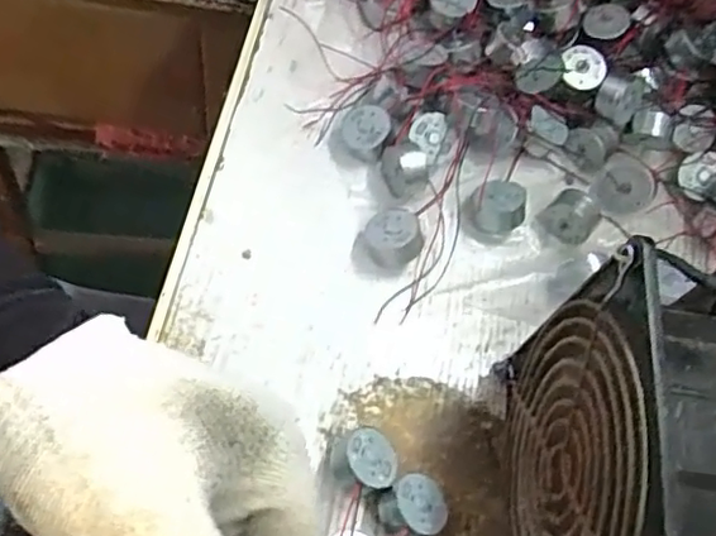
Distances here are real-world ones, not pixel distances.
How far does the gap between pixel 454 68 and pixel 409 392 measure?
15.9 centimetres

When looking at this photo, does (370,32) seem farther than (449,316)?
Yes

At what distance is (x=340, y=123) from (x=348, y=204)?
1.59 inches

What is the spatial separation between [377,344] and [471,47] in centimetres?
15.6

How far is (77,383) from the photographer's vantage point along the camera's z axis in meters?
0.204

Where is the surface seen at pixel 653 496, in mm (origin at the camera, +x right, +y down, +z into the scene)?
(77, 60, 196)

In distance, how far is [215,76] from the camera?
60.4cm

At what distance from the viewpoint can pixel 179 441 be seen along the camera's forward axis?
0.207 metres

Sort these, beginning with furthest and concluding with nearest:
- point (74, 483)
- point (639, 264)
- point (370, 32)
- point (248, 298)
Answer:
point (370, 32) > point (248, 298) > point (639, 264) > point (74, 483)

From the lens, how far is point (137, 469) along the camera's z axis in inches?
7.80

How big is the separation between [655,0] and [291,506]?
12.93 inches

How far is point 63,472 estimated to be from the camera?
19.3 cm

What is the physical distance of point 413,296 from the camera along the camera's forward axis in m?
0.333

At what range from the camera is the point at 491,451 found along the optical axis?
0.314 meters

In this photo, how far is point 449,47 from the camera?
369 millimetres

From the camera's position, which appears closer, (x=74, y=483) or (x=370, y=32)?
(x=74, y=483)

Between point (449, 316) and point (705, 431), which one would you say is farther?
point (449, 316)

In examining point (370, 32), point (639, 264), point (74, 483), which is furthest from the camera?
point (370, 32)

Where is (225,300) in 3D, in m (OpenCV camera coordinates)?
(-0.056, 0.014, 0.318)

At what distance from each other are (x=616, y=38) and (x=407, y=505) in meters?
0.254

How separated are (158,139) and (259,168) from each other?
405 millimetres

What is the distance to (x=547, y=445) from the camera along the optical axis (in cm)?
26.3

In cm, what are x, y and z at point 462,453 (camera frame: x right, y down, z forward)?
(4.3, 7.6, 30.9)
